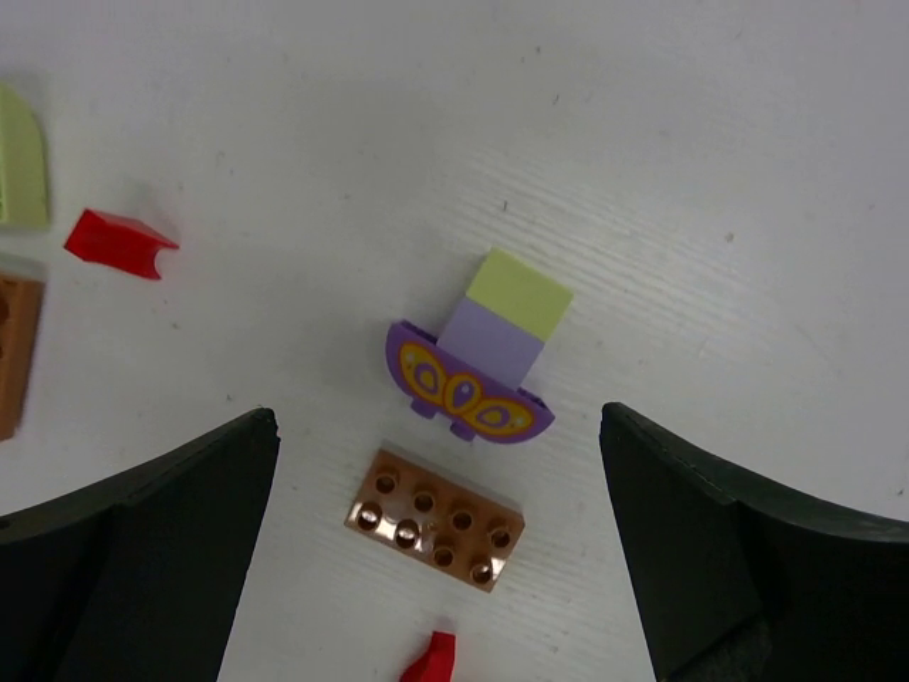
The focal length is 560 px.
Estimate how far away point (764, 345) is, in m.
0.217
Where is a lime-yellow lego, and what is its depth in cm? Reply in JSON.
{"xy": [23, 185], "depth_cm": 20.0}
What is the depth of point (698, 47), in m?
0.208
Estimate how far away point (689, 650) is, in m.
0.092
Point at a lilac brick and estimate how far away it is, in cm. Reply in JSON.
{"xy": [477, 337], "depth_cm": 18.6}
